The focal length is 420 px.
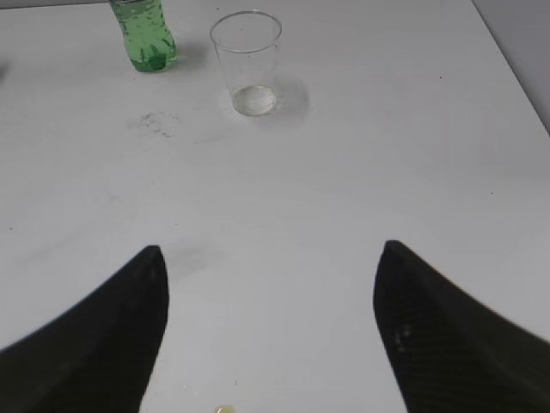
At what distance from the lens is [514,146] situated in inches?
17.25

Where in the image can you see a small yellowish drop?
(223, 409)

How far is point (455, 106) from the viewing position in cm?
47.6

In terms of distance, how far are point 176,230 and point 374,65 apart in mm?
315

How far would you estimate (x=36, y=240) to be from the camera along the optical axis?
39.2cm

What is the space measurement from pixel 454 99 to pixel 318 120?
0.16 metres

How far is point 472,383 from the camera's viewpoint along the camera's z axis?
0.240 ft

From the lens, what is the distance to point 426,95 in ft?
1.60

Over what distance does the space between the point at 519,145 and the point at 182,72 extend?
0.39 m

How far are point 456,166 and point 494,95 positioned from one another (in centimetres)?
12.2

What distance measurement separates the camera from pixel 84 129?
0.48 metres

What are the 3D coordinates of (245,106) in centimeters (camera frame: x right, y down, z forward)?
(-3.5, -9.5, 47.2)

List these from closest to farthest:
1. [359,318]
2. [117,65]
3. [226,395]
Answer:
[226,395]
[359,318]
[117,65]

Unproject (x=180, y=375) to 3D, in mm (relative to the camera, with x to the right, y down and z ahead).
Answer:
(-73, 138, 319)

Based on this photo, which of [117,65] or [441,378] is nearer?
[441,378]

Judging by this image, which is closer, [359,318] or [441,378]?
[441,378]

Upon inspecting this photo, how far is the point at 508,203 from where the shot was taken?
1.306 feet

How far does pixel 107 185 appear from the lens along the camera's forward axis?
16.86 inches
